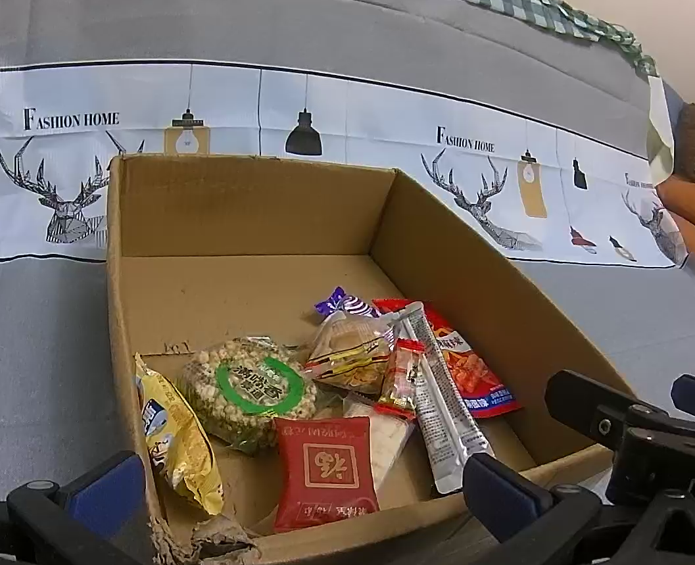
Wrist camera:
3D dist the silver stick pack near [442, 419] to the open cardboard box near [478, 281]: 0.139 m
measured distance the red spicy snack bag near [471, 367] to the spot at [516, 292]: 0.070 m
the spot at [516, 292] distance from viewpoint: 0.368 m
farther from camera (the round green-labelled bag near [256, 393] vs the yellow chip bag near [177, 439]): The round green-labelled bag
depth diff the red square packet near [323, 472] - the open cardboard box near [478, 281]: -0.153 m
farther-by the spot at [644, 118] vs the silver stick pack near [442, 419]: 0.779 m
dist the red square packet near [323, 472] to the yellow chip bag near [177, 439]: 0.082 m
